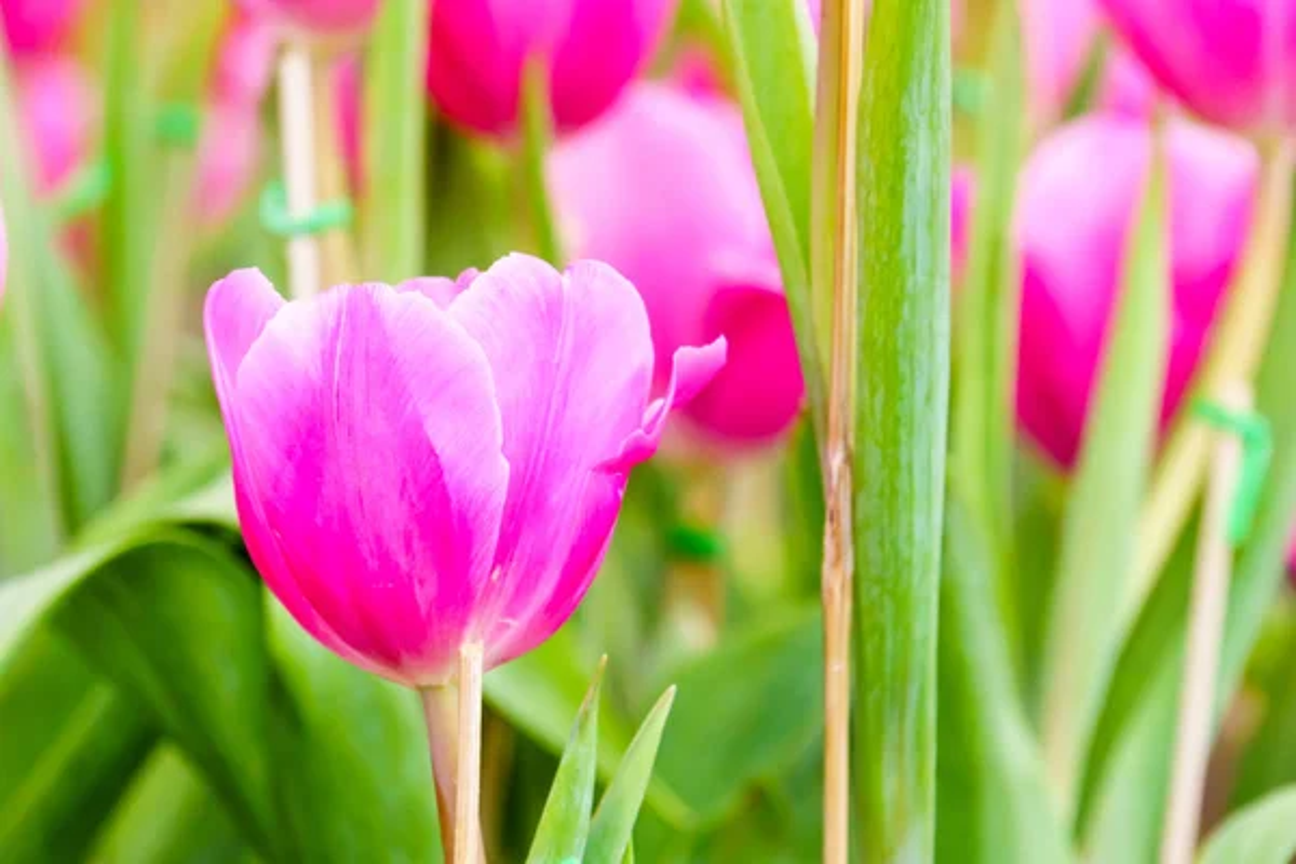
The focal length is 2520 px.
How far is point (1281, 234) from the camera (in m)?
0.40
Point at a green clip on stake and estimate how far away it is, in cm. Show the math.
Pixel: (1249, 461)
Opposite edges: (1236, 411), (1245, 538)
Size in pixels = sqrt((1245 - 1236)**2 + (538 - 411)**2) = 127 px
True size ~ 2.0 cm
Distance from the camera = focal length * true size / size in pixels = 2520 * 2.0 / 127 = 39.7 cm
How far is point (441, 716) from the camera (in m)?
0.31
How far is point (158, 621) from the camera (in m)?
0.39
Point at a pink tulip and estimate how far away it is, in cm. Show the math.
Pixel: (439, 450)
Opposite edges: (240, 510), (720, 363)
Size in pixels = sqrt((720 - 240)**2 + (510 - 363)**2) = 502 px
True size ~ 5.9 cm
Distance from the camera = focal length * true size / size in pixels = 2520 * 5.9 / 502 = 29.6 cm
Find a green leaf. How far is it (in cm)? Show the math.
Pixel: (1109, 506)
Opposite edges: (1063, 811), (1161, 156)
Size in pixels = sqrt((1161 - 1063)**2 + (811 - 156)**2) = 662 px
True size ~ 10.9 cm
Distance from the camera = focal length * true size / size in pixels = 2520 * 10.9 / 662 = 41.5 cm
